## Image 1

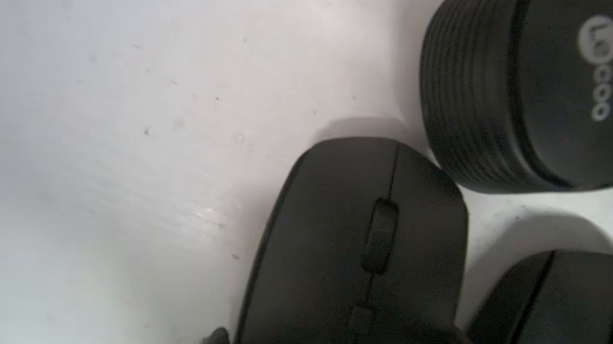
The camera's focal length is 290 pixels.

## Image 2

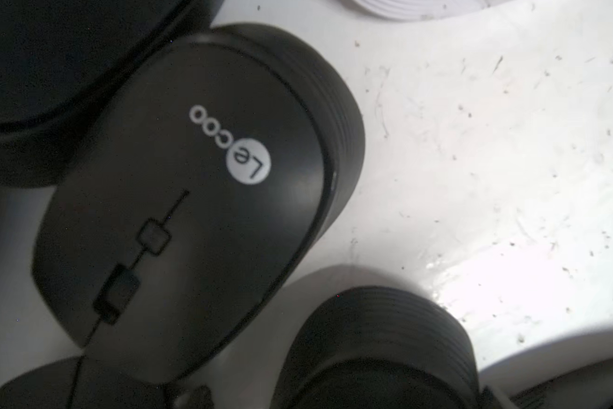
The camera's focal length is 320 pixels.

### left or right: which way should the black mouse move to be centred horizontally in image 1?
left

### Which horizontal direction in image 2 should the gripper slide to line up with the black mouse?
left

